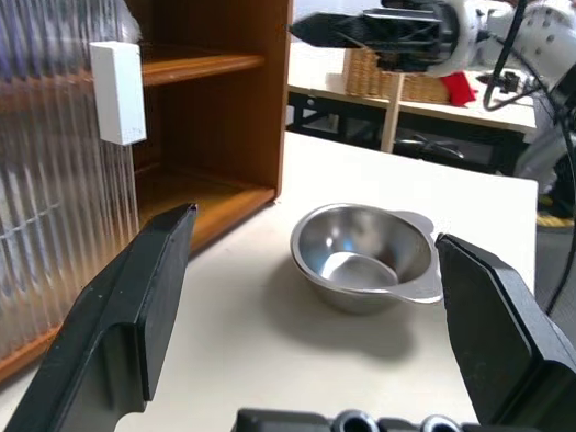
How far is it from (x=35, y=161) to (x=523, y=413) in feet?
0.831

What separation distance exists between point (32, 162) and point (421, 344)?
0.963 ft

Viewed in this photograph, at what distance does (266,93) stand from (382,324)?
0.267m

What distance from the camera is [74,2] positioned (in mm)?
231

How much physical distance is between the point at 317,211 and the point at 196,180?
0.618 ft

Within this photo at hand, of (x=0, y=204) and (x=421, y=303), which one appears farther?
(x=421, y=303)

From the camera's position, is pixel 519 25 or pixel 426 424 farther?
pixel 519 25

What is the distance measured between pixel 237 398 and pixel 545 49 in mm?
347

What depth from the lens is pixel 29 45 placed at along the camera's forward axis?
21.9 centimetres

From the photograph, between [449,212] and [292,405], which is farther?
[449,212]

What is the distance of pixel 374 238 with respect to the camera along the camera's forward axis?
16.61 inches

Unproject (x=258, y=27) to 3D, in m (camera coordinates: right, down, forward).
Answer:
(-0.030, -0.192, 0.432)

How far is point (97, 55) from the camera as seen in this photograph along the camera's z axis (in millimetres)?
240

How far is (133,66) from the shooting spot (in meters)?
0.248

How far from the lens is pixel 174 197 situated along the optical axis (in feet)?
1.580

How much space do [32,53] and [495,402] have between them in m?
0.253

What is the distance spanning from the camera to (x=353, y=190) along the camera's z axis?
58.8 cm

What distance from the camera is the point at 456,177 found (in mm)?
651

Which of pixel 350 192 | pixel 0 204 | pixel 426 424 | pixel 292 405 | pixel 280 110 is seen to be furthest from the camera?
pixel 350 192

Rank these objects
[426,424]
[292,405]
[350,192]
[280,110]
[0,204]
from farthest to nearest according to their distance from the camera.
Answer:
[350,192] > [280,110] > [292,405] > [0,204] > [426,424]

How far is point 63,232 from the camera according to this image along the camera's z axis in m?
0.267

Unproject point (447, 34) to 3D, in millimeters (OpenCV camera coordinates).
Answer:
(119, -136, 316)

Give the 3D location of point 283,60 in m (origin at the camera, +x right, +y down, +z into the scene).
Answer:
(-0.004, -0.160, 0.437)
